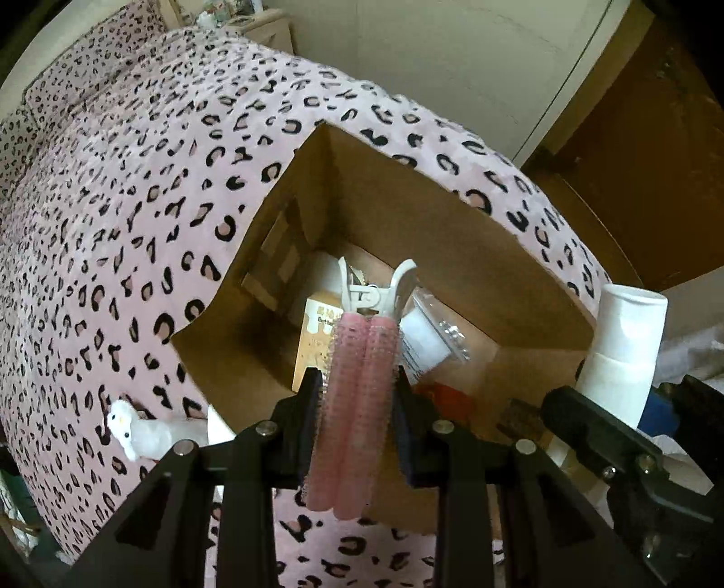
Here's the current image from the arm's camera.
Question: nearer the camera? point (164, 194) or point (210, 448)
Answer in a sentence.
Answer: In this photo, of point (164, 194) and point (210, 448), the one closer to the camera is point (210, 448).

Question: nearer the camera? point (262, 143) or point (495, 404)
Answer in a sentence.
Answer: In this photo, of point (262, 143) and point (495, 404), the one closer to the camera is point (495, 404).

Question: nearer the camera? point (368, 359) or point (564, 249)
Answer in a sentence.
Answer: In this photo, of point (368, 359) and point (564, 249), the one closer to the camera is point (368, 359).

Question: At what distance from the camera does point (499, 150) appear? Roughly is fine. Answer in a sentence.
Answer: The depth of point (499, 150) is 80 cm.

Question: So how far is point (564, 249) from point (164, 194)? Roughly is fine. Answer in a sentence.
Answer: Going straight from point (564, 249) to point (164, 194) covers 59 cm.

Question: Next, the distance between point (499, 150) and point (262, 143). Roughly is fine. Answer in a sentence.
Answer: The vector from point (499, 150) to point (262, 143) has a length of 87 cm.

